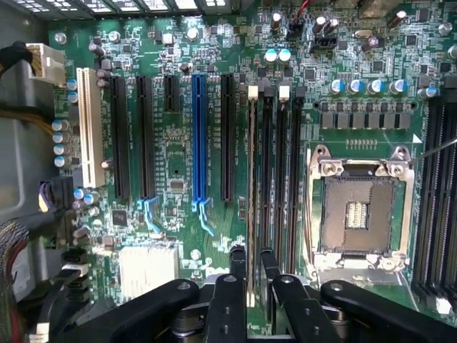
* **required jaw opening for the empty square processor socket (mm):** 49
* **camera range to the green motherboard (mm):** 212
